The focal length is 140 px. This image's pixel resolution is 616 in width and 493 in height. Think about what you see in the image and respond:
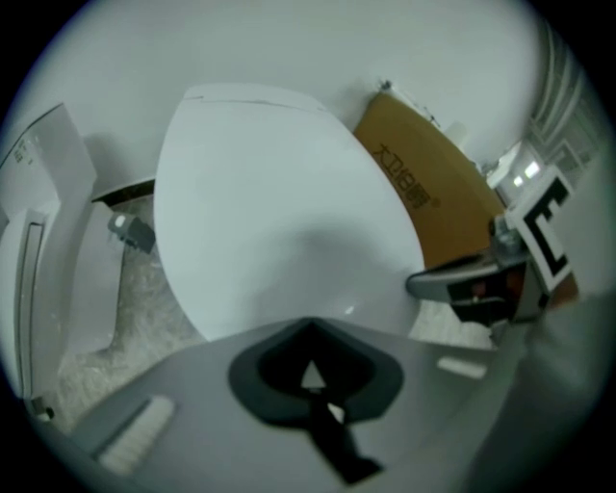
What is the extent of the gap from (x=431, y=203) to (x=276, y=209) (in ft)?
1.854

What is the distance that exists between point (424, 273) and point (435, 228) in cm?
45.5

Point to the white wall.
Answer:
(290, 49)

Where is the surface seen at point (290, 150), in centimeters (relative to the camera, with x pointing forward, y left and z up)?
(19.0, 2.9, 14.4)

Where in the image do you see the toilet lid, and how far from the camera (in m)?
(280, 213), 0.145 m

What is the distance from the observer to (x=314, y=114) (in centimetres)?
29.0

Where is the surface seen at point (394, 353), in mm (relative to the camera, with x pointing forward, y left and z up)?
(53, -39, -49)

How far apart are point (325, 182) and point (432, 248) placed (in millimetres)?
523

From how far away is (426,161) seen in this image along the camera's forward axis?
39.5 centimetres

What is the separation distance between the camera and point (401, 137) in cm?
44.4

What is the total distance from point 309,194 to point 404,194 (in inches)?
21.20

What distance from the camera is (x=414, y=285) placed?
0.444 feet

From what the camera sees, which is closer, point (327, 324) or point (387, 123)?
point (327, 324)

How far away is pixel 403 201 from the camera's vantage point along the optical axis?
0.521m

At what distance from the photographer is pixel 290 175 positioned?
0.168m

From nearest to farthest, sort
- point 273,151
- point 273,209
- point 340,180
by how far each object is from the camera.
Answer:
point 273,209 < point 273,151 < point 340,180

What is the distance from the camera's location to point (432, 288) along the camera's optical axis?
11.3 cm

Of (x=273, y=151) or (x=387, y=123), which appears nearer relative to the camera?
(x=273, y=151)

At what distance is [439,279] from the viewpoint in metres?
0.108
